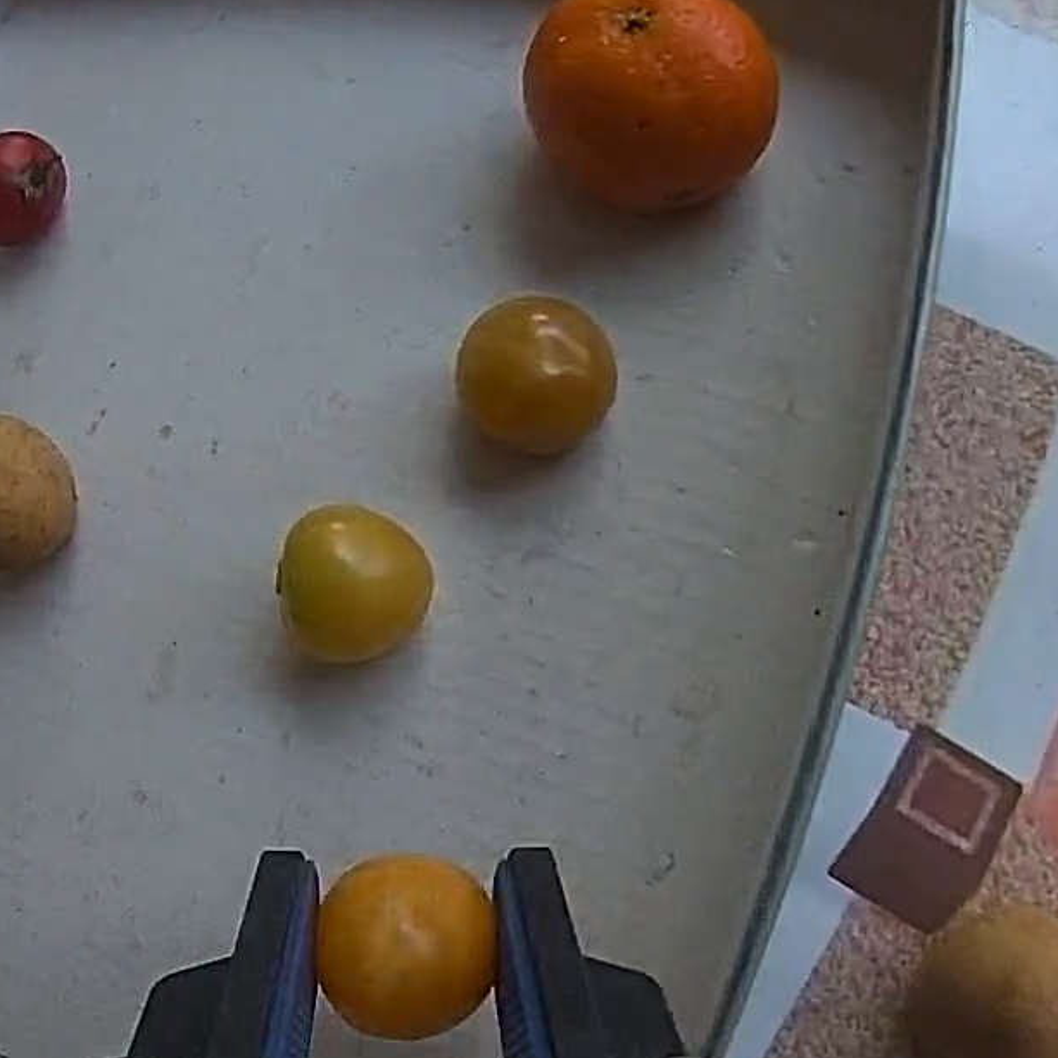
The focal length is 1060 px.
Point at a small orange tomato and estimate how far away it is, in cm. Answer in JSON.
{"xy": [406, 946], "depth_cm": 10.7}
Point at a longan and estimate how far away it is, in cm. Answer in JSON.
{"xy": [1013, 989], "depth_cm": 11.0}
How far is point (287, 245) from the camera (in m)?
0.17
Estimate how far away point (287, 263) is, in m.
0.17
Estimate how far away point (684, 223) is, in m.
0.15
